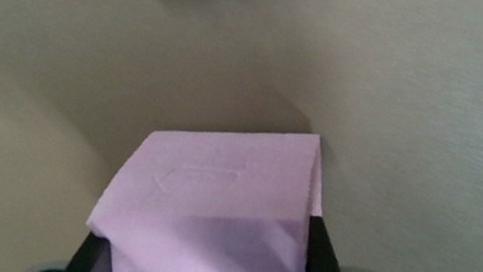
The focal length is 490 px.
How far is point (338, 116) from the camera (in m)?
0.182
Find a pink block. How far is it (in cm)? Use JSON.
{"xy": [204, 215], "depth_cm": 12.5}
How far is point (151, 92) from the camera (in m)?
0.191
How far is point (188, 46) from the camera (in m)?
0.184
